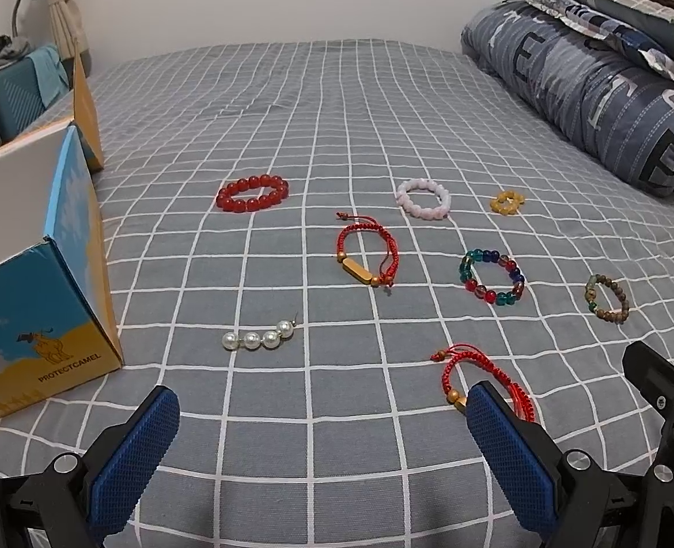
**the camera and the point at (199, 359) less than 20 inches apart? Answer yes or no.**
yes

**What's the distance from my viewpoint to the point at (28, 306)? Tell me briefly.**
Its depth is about 5.5 inches.

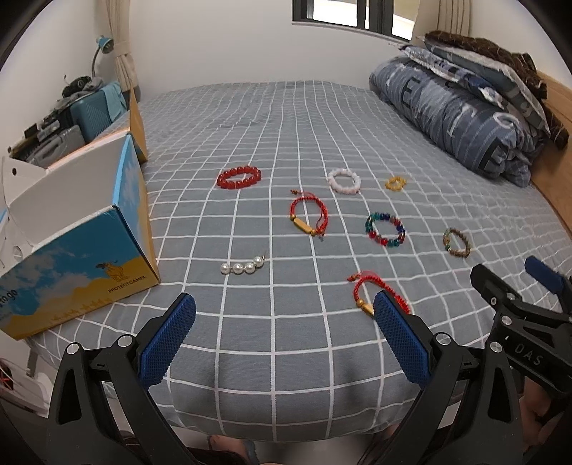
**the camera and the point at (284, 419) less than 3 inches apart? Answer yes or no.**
no

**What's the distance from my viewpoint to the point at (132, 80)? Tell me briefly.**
Its depth is about 32.2 inches.

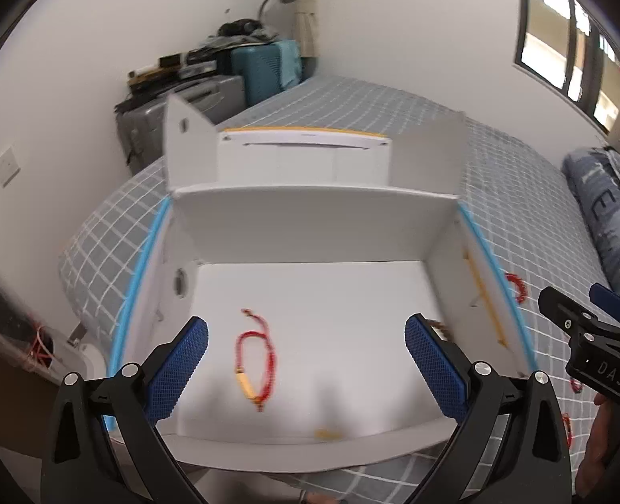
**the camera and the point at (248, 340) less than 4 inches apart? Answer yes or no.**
no

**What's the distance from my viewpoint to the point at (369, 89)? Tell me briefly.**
Its depth is about 35.9 inches.

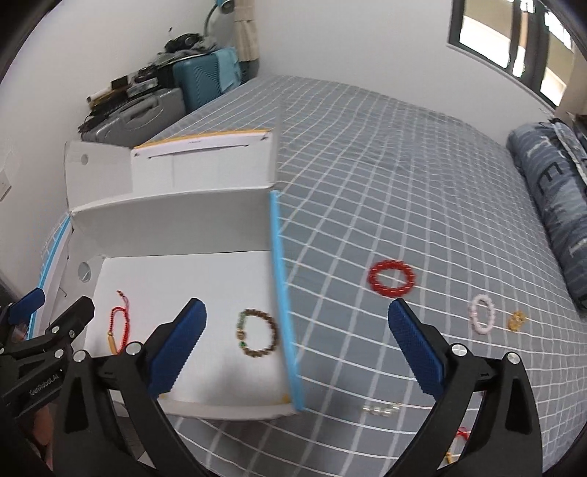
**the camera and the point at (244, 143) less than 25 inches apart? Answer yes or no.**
yes

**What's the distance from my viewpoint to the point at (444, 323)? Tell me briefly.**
Its depth is about 10.7 inches.

